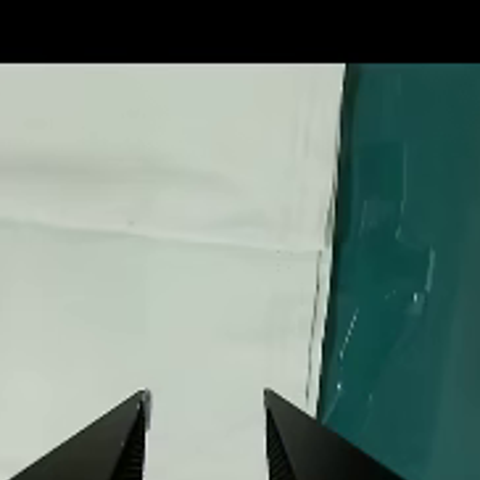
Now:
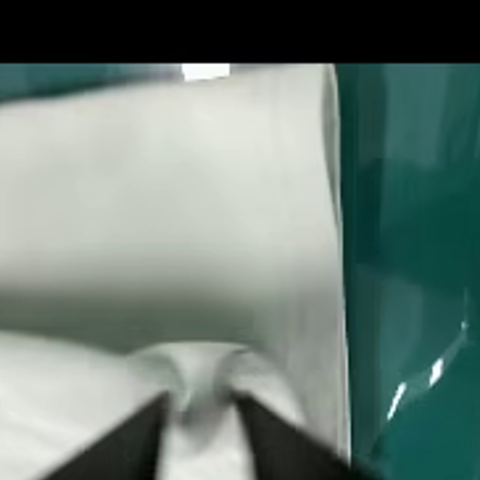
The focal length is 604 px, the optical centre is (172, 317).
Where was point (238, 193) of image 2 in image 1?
[273, 177]
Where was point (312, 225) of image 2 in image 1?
[320, 201]
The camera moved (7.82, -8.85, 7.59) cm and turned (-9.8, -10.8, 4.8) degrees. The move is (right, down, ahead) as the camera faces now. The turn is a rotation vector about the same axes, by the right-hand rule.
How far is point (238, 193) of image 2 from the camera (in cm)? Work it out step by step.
Match in image 1: (273, 177)
Lens distortion: small
Corrected for the turn = (273, 177) rotated by (9.8, 10.8, -4.8) degrees = (387, 37)
Parallax in y = 37 − 193 = -156 px
Pixels from centre = 37 − 317 = -280 px
Depth = (focal length × move down − pixels from centre × move ahead) ÷ parallax = (604 × (-8.85) − (-280) × 7.59) ÷ (-156) = (-5345.4 − (-2125.2)) ÷ (-156) = -3220.2 ÷ (-156) = 20.6 cm
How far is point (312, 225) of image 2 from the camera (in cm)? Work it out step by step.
Match in image 1: (320, 201)
Lens distortion: small
Corrected for the turn = (320, 201) rotated by (9.8, 10.8, -4.8) degrees = (444, 58)
Parallax in y = 58 − 225 = -167 px
Pixels from centre = 58 − 317 = -259 px
Depth = (focal length × move down − pixels from centre × move ahead) ÷ parallax = (604 × (-8.85) − (-259) × 7.59) ÷ (-167) = (-5345.4 − (-1965.81)) ÷ (-167) = -3379.59 ÷ (-167) = 20.2 cm
